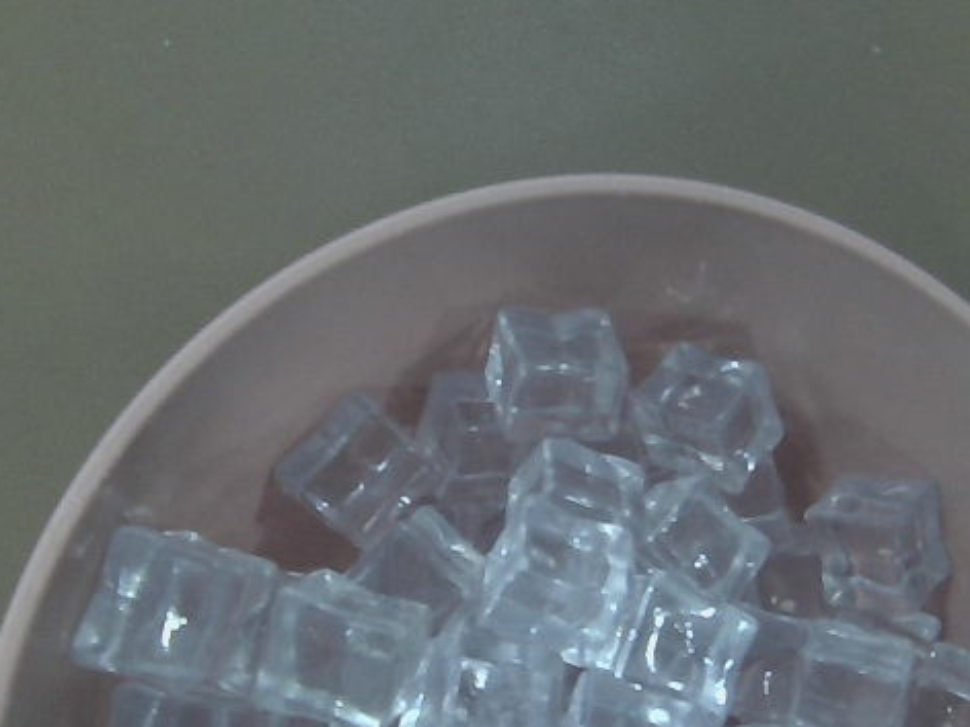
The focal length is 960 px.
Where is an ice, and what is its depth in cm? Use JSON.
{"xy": [356, 471], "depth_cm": 19.7}
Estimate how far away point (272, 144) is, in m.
0.252
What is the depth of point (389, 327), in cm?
18.2
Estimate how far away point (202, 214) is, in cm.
24.5
